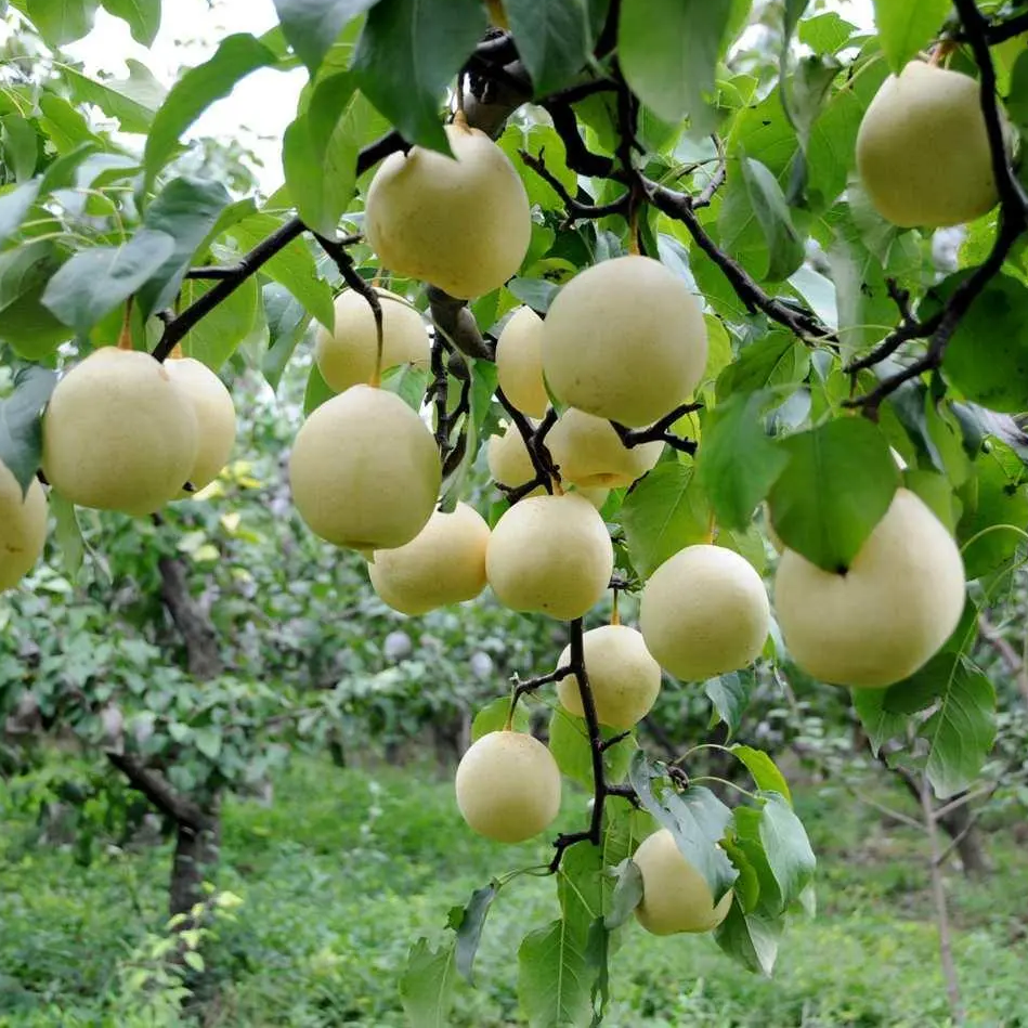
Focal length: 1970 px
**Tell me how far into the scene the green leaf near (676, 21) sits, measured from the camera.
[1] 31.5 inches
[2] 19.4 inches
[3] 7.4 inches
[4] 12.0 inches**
1

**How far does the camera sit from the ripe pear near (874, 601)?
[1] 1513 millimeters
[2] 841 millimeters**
2

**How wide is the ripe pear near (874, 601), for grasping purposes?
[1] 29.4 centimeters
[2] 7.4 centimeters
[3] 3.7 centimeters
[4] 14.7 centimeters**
2

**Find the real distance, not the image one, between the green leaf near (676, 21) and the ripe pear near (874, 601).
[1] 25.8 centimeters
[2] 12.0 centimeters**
1

